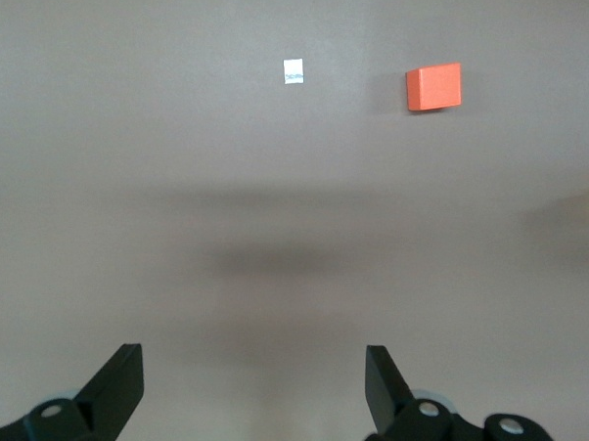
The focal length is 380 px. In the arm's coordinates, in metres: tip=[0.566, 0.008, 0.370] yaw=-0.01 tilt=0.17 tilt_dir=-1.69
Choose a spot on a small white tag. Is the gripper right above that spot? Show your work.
Small white tag: pixel (294, 71)
Going straight down, the gripper lands at: (276, 186)
Error right in the image: about 0.025 m
Error up in the image: about 0.150 m
Image right, in the arm's axes = (cos(yaw), sin(yaw)) = (cos(-0.01), sin(-0.01)) = (1.000, -0.010)
Image up, in the arm's axes = (-sin(yaw), cos(yaw)) = (0.010, 1.000)
Move = error right * image right + error up * image up = 0.025 * (1.000, -0.010) + 0.150 * (0.010, 1.000) = (0.027, 0.150) m
New position = tip + move = (0.566, 0.008) + (0.027, 0.150) = (0.593, 0.158) m
Length of the move = sqrt(0.027^2 + 0.150^2) = 0.152 m
Lined up (within 0.02 m)? 0.152 >= 0.02, so no
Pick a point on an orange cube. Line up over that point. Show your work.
Orange cube: pixel (433, 87)
Going straight down, the gripper lands at: (276, 186)
Error right in the image: about 0.191 m
Error up in the image: about 0.126 m
Image right, in the arm's axes = (cos(yaw), sin(yaw)) = (cos(-0.01), sin(-0.01)) = (1.000, -0.010)
Image up, in the arm's axes = (-sin(yaw), cos(yaw)) = (0.010, 1.000)
Move = error right * image right + error up * image up = 0.191 * (1.000, -0.010) + 0.126 * (0.010, 1.000) = (0.192, 0.124) m
New position = tip + move = (0.566, 0.008) + (0.192, 0.124) = (0.758, 0.132) m
Length of the move = sqrt(0.192^2 + 0.124^2) = 0.229 m
Already lined up (within 0.02 m)? 0.229 >= 0.02, so no
